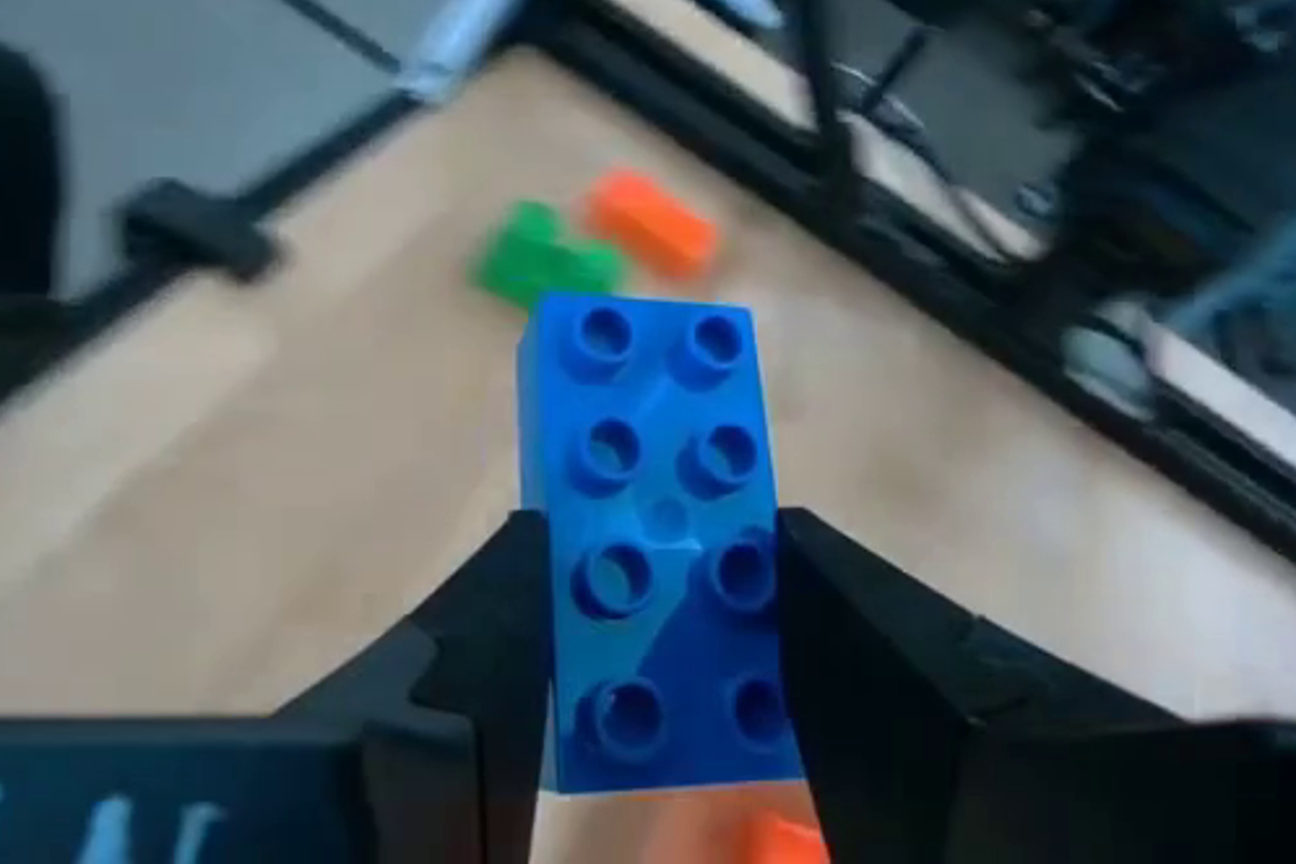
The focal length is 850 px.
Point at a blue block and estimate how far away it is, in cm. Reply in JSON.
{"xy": [641, 417], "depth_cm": 10.7}
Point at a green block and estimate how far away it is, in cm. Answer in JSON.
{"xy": [537, 261], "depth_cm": 36.1}
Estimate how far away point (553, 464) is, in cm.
10.2
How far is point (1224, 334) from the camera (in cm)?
272.9
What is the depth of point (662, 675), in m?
0.095
